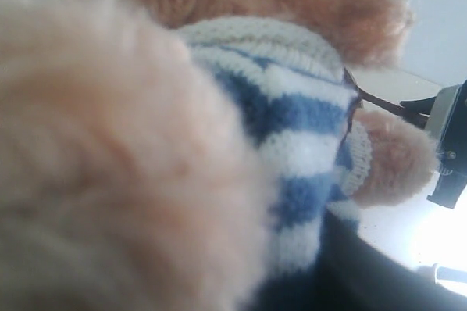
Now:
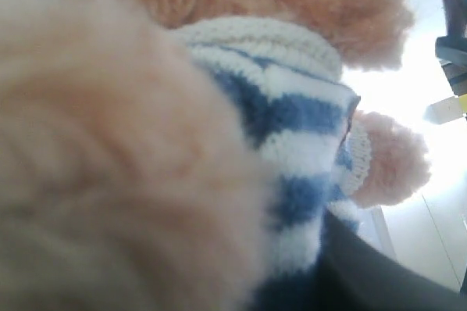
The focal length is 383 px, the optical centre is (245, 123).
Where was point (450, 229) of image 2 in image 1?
out of view
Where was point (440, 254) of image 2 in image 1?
out of view
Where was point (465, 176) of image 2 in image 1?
out of view
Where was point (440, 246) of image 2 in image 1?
out of view
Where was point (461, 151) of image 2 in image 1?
out of view
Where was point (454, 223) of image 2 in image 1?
out of view
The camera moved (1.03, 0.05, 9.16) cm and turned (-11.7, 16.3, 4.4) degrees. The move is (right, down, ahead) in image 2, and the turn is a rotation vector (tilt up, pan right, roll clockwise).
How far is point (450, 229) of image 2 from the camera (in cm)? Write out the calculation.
Match in image 1: out of view, so can't triangulate
Estimated depth ≈ 88.1 cm
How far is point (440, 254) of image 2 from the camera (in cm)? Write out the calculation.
Match in image 1: out of view, so can't triangulate
Estimated depth ≈ 75.2 cm
